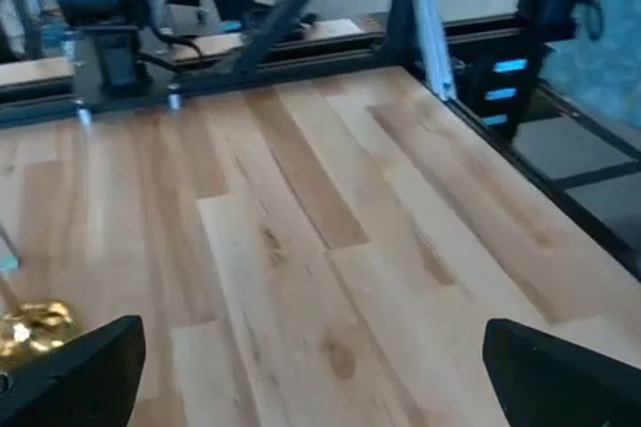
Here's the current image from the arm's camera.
- if the hand moves 150 millimetres straight ahead, does it still fall short of the gold holder at (35, 327)
True or false?
- True
- Where does the gold holder at (35, 327) sit laterally compared with the fingertips?
- 184 millimetres left
